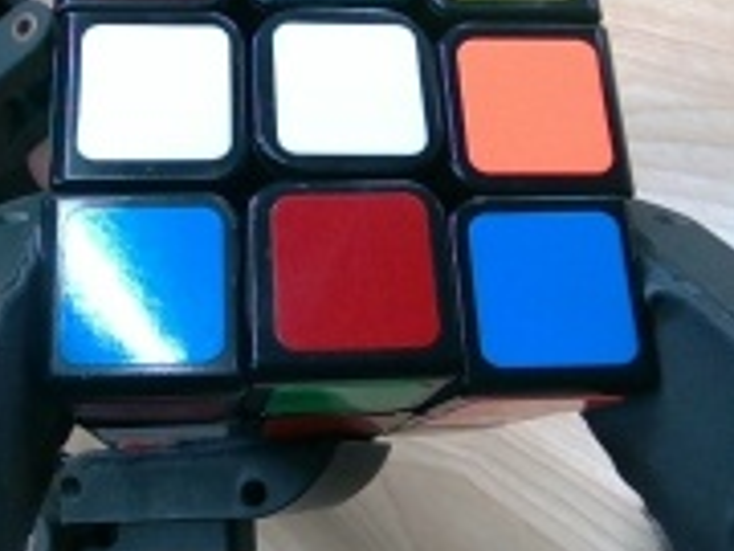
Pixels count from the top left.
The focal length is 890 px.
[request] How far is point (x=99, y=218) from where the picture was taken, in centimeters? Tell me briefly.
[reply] In camera coordinates, point (x=99, y=218) has a depth of 7.8 centimeters.
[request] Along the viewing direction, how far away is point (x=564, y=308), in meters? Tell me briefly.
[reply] Point (x=564, y=308) appears at a camera distance of 0.084 meters.
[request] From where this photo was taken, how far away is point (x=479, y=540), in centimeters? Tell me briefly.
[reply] From the lens, point (x=479, y=540) is about 21.8 centimeters away.
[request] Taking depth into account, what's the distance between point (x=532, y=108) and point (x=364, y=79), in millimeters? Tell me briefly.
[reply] The segment joining point (x=532, y=108) and point (x=364, y=79) has a length of 17 millimeters.
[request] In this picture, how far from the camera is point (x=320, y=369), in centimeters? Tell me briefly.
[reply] Relative to the camera, point (x=320, y=369) sits at a depth of 7.7 centimeters.
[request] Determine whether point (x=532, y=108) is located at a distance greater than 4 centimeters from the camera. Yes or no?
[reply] yes
